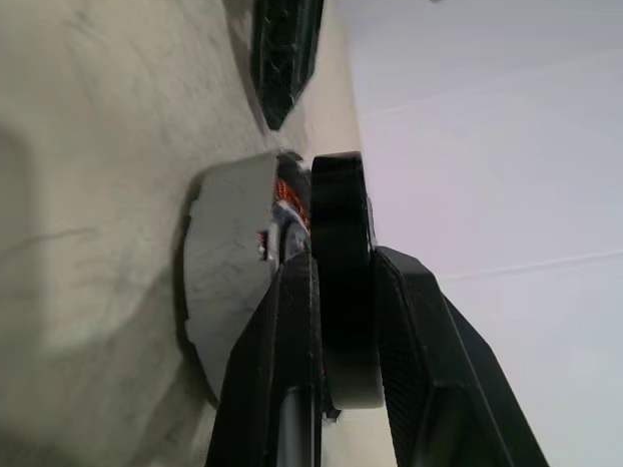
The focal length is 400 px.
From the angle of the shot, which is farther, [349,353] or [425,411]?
[349,353]

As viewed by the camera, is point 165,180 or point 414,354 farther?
point 165,180

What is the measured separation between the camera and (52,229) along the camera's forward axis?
7.2 centimetres

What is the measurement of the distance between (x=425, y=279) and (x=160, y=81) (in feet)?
0.296

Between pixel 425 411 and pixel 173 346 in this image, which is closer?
pixel 425 411

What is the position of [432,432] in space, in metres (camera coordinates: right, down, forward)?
(0.019, 0.032, 0.062)

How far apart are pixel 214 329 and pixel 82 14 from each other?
0.254 feet

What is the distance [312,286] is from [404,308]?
0.018 meters

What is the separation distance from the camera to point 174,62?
121mm

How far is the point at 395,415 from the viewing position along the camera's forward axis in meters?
0.075

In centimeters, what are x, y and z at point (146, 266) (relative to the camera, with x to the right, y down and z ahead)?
(-3.9, 0.8, 9.4)

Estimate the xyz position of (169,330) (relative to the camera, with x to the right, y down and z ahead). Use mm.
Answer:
(-35, 24, 98)

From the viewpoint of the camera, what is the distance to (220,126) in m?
0.148

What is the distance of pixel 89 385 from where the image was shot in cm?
7.4

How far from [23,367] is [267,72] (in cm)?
15.2

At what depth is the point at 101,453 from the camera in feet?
0.240

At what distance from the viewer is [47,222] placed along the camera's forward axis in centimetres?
7.1

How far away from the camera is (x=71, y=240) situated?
2.94 inches

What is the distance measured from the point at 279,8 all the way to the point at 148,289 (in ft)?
0.436

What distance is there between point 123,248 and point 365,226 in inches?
2.22

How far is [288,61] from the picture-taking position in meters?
0.175
